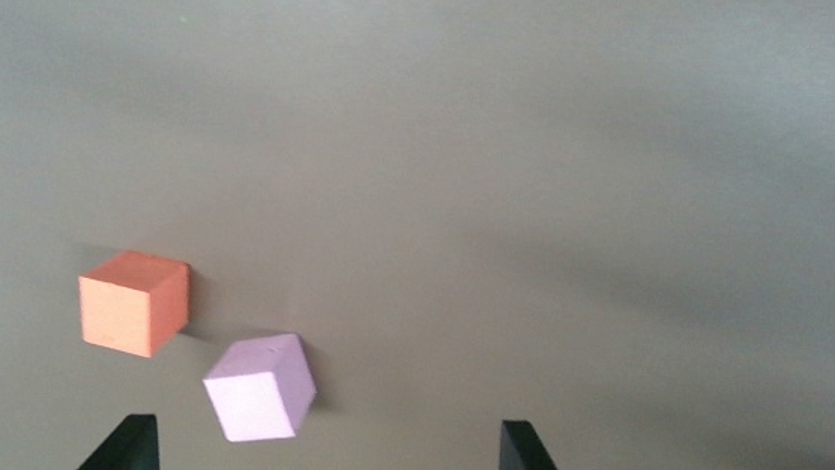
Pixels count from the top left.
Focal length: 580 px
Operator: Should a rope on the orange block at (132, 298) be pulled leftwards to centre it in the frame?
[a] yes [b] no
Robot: [b]
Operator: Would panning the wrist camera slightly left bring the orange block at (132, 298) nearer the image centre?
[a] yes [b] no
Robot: [a]
